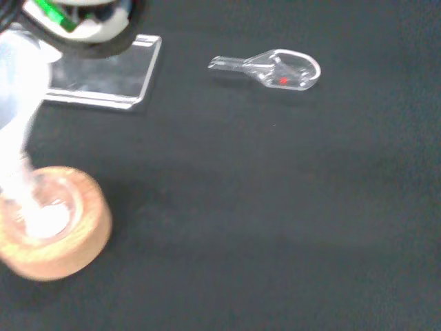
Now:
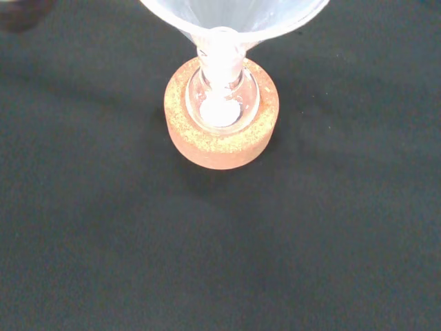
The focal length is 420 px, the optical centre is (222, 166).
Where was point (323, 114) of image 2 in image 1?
[160, 208]
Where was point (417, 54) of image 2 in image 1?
[247, 142]
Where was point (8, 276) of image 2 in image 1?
out of view
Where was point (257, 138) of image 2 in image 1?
[77, 241]
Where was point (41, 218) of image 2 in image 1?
out of view
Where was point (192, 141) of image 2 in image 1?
[10, 255]
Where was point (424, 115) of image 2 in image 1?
[255, 195]
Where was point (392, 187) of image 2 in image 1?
[226, 269]
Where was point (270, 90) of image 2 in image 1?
[94, 194]
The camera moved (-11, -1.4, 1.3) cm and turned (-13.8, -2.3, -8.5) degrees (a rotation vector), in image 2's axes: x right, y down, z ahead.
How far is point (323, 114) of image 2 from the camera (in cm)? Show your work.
Match in image 1: (160, 208)
Lens distortion: small
Corrected for the turn = (160, 208) rotated by (13.8, 2.3, 8.5) degrees = (179, 98)
Parallax in x = 179 − 323 = -144 px
Pixels from centre = 179 − 222 = -43 px
Depth = (focal length × move right − pixels from centre × move ahead) ÷ parallax = (420 × (-11) − (-43) × 1.3) ÷ (-144) = (-4620 − (-55.9)) ÷ (-144) = -4564.1 ÷ (-144) = 31.7 cm
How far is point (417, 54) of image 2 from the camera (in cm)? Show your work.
Match in image 1: (247, 142)
Lens distortion: small
Corrected for the turn = (247, 142) rotated by (13.8, 2.3, 8.5) degrees = (277, 43)
Parallax in x = 277 − 417 = -140 px
Pixels from centre = 277 − 222 = 55 px
Depth = (focal length × move right − pixels from centre × move ahead) ÷ parallax = (420 × (-11) − 55 × 1.3) ÷ (-140) = (-4620 − 71.5) ÷ (-140) = -4691.5 ÷ (-140) = 33.5 cm
